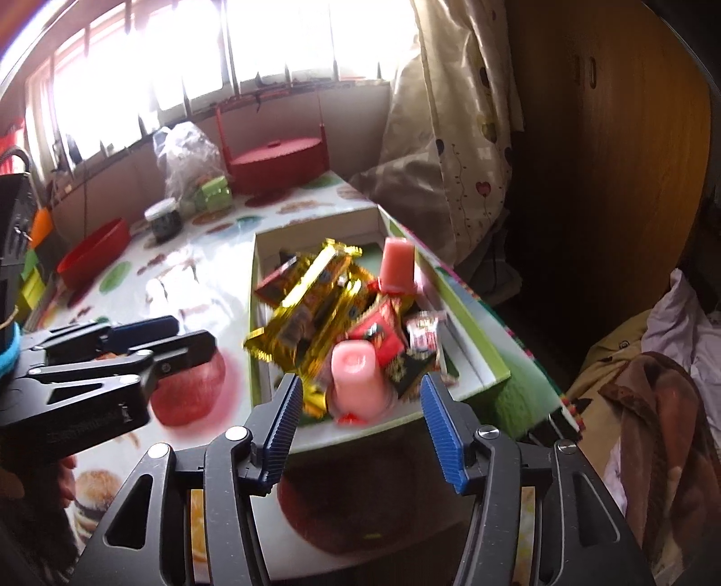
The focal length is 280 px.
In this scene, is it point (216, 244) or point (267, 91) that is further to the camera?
point (267, 91)

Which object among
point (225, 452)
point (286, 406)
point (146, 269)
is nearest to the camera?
point (225, 452)

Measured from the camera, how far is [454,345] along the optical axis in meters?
0.20

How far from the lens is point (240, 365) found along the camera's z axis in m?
0.20

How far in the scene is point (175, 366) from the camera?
11.3 centimetres

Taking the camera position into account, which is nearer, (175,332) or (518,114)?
(175,332)

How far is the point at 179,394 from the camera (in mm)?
185

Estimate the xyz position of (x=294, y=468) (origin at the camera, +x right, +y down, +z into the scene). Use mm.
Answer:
(-38, 95, 140)

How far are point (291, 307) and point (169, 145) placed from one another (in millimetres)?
534

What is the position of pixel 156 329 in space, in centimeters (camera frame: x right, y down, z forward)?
(-13.5, 1.5, 14.8)

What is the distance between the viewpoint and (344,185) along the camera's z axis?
1.561 ft

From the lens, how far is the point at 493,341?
7.76 inches

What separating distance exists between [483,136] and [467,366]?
0.59 metres

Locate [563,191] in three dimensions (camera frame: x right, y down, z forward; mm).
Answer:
(585, -332, 586)

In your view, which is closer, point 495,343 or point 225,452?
point 225,452

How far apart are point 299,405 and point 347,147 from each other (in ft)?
2.54

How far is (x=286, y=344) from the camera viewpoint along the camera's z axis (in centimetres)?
17.4

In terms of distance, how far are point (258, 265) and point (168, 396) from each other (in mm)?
153

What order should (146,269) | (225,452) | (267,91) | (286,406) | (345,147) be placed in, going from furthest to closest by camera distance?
1. (345,147)
2. (267,91)
3. (146,269)
4. (286,406)
5. (225,452)

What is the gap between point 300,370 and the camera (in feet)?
0.57

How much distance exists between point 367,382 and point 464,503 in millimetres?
93

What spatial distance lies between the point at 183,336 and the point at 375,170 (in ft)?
2.31

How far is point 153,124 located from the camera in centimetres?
46.3
